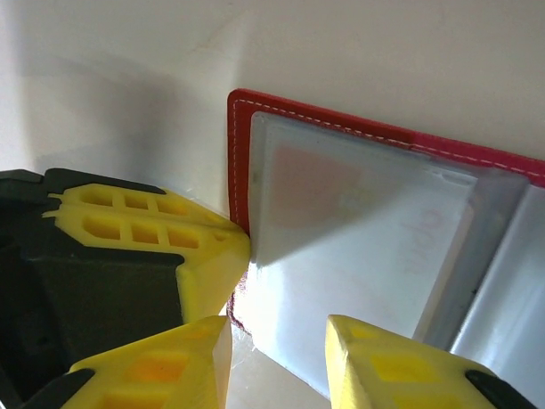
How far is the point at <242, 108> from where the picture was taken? It's 4.4 inches away.
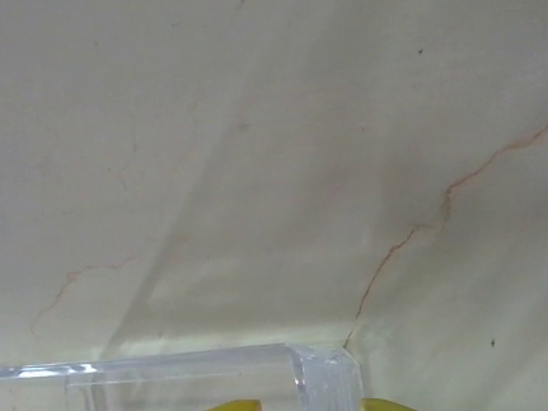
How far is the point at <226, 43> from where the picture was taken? It's 6.8 inches away.
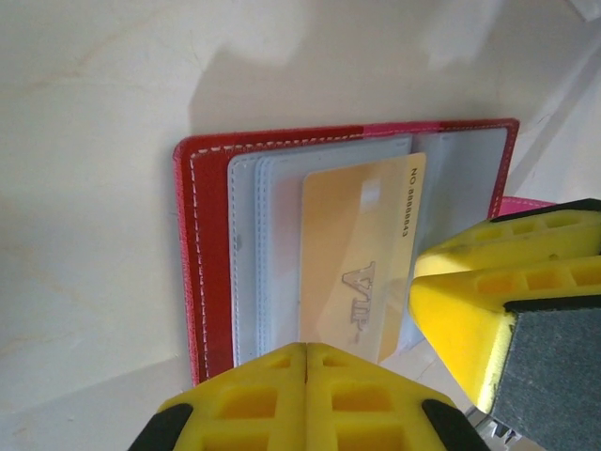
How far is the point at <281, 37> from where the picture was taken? It's 3.5 inches away.
